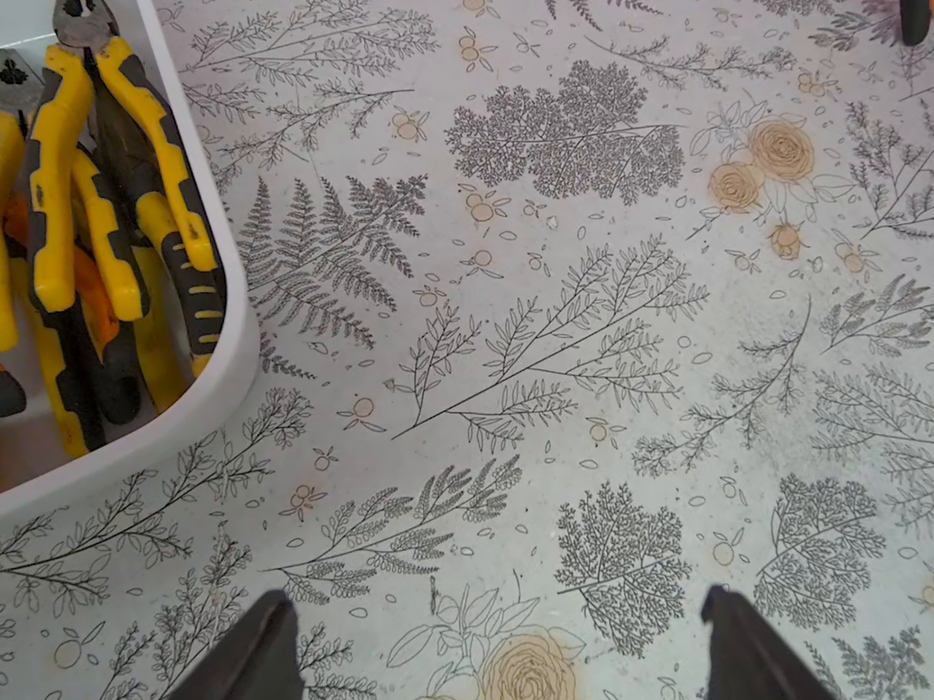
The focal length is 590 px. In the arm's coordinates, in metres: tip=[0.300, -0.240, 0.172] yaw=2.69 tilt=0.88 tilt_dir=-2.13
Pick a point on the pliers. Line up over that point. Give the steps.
Pliers: pixel (93, 56)
Spot straight below the gripper: (473, 573)
Gap right in the picture ≈ -0.173 m
Gap up in the picture ≈ 0.195 m
Picture right, in the arm's axes = (cos(yaw), sin(yaw)) = (cos(2.69), sin(2.69)) = (-0.900, 0.436)
Picture up, in the arm's axes = (-sin(yaw), cos(yaw)) = (-0.436, -0.900)
Move = gap right × picture right + gap up × picture up = -0.173 × (-0.900, 0.436) + 0.195 × (-0.436, -0.900) = (0.071, -0.251) m
Target = tip + move = (0.300, -0.240) + (0.071, -0.251) = (0.371, -0.491) m
Length of the move = √(0.071² + (-0.251)²) = 0.261 m
Lined up before moving (within 0.02 m)? 0.261 ≥ 0.02, so no
